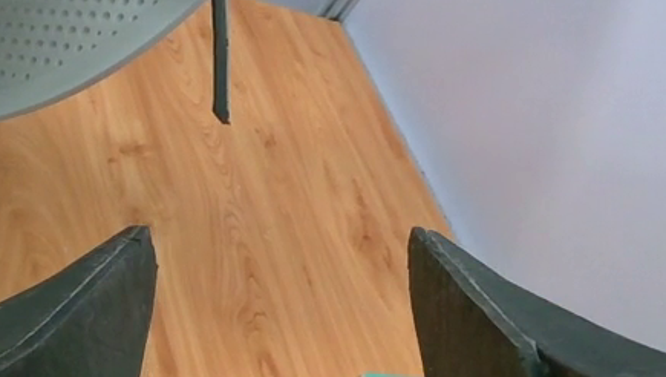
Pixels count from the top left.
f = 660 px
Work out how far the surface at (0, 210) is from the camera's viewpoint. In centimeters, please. It's about 52.1 centimeters away.
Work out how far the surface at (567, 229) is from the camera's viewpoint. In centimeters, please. It's about 78.6 centimeters away.
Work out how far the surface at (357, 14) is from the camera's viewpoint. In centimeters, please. It's about 108.7 centimeters away.
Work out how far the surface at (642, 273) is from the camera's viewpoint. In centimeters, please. It's about 72.0 centimeters away.
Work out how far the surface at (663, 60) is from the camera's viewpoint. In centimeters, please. It's about 71.5 centimeters away.
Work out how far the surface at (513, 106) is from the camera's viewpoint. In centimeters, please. It's about 85.1 centimeters away.
